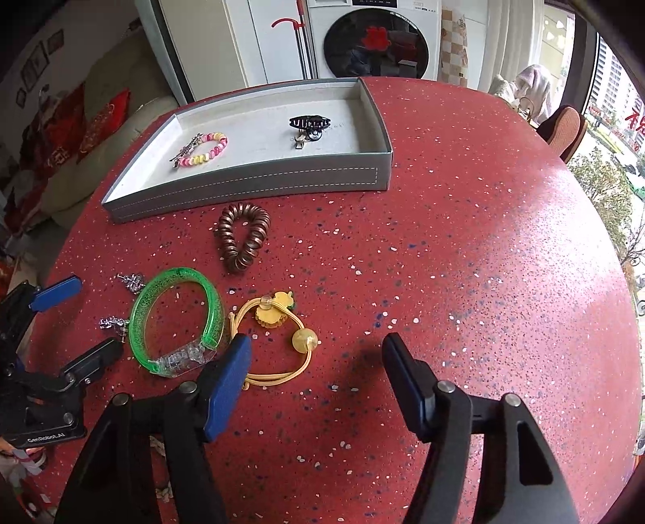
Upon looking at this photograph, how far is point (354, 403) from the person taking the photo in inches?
4.51

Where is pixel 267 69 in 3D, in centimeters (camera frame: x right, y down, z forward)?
(-24.3, -104.4, 91.9)

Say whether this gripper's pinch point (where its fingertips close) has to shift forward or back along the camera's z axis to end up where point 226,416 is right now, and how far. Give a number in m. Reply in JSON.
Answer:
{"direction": "back", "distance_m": 0.053}

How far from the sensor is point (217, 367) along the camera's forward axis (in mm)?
86

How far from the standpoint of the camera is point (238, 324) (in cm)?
13.7

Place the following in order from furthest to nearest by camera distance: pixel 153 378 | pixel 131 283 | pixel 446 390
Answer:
pixel 131 283, pixel 153 378, pixel 446 390

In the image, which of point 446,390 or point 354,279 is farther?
point 354,279

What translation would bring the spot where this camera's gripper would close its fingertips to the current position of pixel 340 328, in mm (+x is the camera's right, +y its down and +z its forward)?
(13, -7, 6)

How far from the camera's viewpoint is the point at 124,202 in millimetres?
184

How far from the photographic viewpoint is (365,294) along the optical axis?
0.143 m

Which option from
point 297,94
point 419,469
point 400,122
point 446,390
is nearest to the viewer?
point 446,390

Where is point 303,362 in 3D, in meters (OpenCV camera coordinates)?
(-0.007, 0.047, 0.129)

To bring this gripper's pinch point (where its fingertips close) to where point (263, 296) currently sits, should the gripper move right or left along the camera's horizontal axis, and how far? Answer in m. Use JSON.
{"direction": "left", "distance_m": 0.031}

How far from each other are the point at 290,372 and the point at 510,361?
0.429 feet

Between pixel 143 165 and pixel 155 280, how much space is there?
0.685ft

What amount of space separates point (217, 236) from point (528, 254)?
24.5 cm

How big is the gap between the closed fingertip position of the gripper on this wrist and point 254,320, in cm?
4.2

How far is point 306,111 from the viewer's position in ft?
0.877

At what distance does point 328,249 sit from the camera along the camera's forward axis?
6.37 inches

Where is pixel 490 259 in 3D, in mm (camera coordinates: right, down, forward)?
(123, -11, 143)

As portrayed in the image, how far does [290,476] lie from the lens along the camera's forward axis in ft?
0.319

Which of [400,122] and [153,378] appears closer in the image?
[153,378]

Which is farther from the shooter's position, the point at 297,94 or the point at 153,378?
the point at 297,94

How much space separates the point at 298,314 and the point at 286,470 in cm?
9.0

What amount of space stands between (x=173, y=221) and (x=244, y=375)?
0.168 m

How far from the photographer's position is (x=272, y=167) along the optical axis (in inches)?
6.50

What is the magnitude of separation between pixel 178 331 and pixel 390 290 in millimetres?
139
